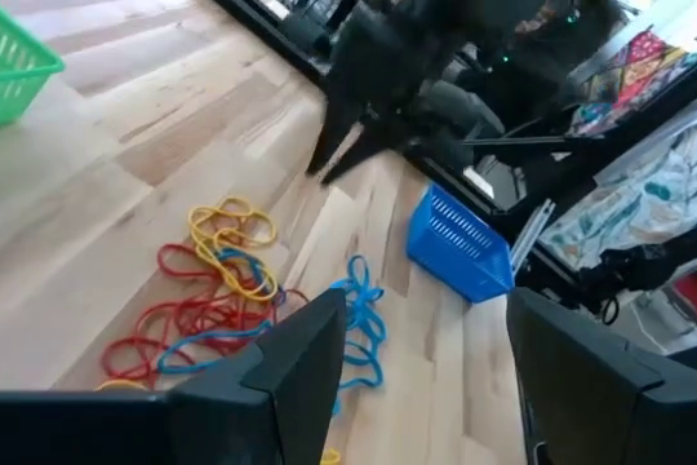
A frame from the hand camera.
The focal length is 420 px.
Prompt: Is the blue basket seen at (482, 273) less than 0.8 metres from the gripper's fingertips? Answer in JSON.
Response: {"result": true}

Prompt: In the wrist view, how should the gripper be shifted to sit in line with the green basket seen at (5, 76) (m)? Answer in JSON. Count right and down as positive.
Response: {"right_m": -0.250, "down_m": -0.060}

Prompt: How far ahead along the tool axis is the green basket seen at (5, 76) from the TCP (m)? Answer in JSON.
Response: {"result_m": 0.176}

